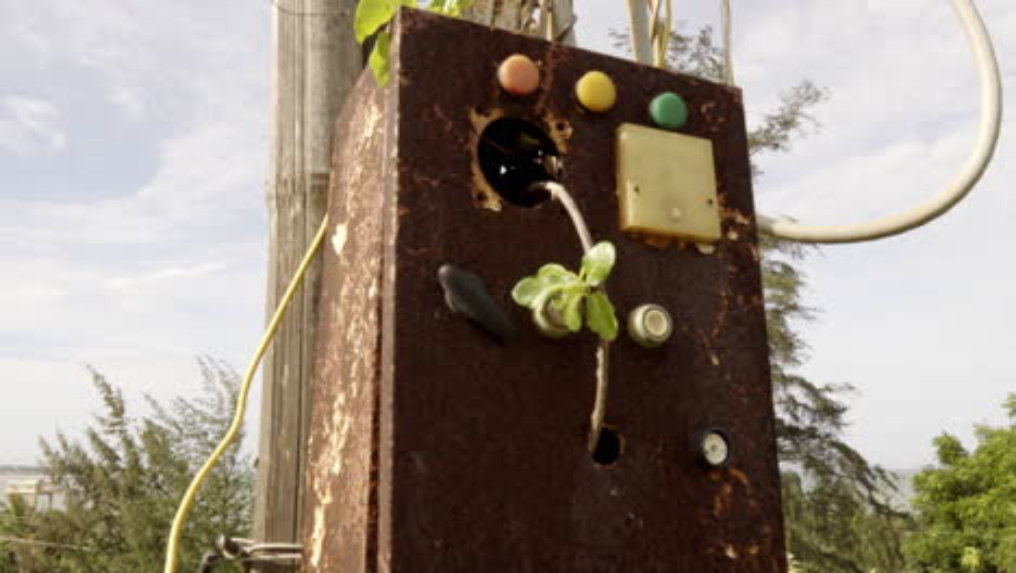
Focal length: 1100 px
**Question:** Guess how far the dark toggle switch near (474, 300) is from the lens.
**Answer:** 78.8cm

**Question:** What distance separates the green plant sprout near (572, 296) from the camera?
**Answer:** 78.7cm

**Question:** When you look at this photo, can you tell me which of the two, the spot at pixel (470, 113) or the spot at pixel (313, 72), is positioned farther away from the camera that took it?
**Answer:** the spot at pixel (313, 72)

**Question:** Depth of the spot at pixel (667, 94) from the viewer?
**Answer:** 92.2cm

